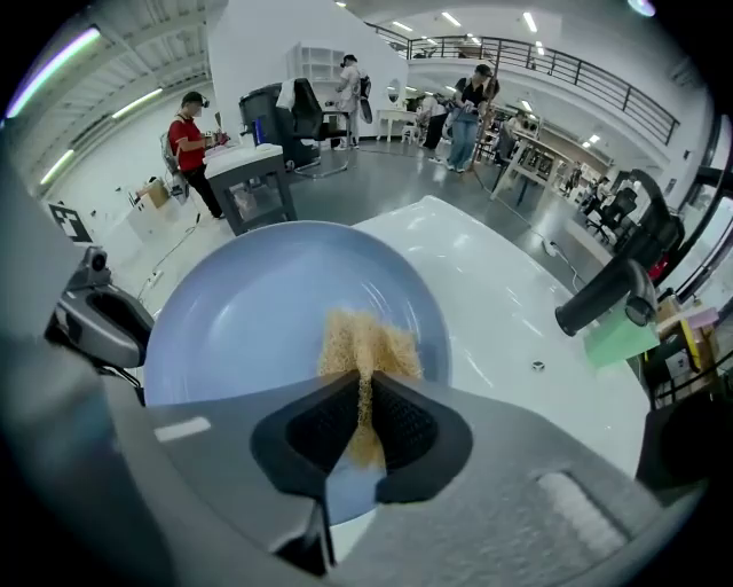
[request] How much distance lies between the spot at pixel (230, 297) and the spot at pixel (507, 333), point to point? In centimetres, please. Digits only.
[reply] 29.8
[request] Which is further into the scene, the spot at pixel (432, 274) or the spot at pixel (434, 374)?
[reply] spot at pixel (432, 274)
[request] Of the spot at pixel (507, 333) and the spot at pixel (328, 188), which sits deeper in the scene?
[reply] spot at pixel (328, 188)
[request] What's the distance to the spot at pixel (230, 297) from the camera position? In centimetres, please. Digits only.
[reply] 15.5
[request] What is the depth value of the spot at pixel (387, 172)? In centimetres, please. Digits only.
[reply] 176.1
[request] What is the depth value of the spot at pixel (251, 294)? In centimetres, please. Digits only.
[reply] 16.3
